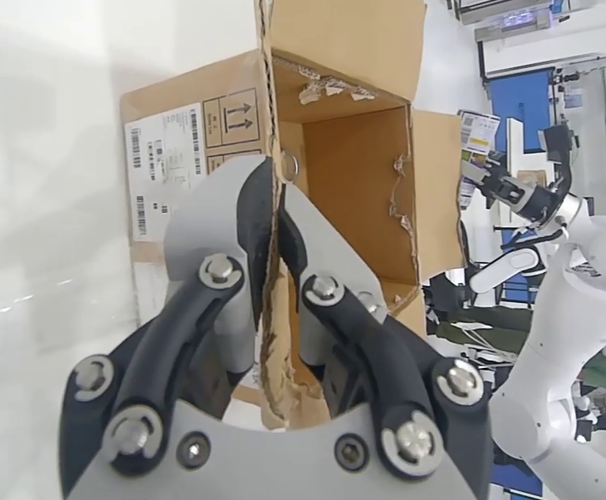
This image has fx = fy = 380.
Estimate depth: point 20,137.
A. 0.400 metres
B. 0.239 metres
B
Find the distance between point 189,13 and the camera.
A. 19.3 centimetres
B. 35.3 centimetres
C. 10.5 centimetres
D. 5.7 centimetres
B
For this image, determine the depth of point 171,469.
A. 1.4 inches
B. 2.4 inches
B
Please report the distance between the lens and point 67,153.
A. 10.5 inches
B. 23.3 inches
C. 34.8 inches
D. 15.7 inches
A
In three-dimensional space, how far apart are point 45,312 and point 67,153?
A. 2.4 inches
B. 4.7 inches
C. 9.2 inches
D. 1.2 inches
B
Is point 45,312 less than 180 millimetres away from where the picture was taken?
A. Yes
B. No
B
